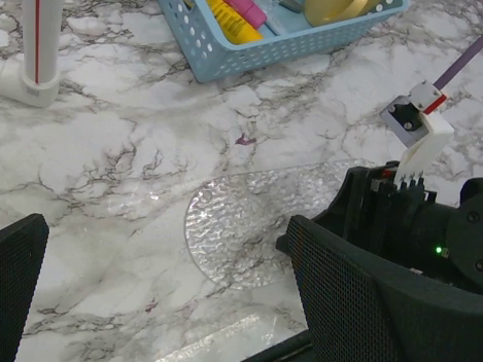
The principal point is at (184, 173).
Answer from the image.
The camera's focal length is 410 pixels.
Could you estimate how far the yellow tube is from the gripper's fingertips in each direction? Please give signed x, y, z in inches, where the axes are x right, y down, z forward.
(2.7, -7.0, 12.0)
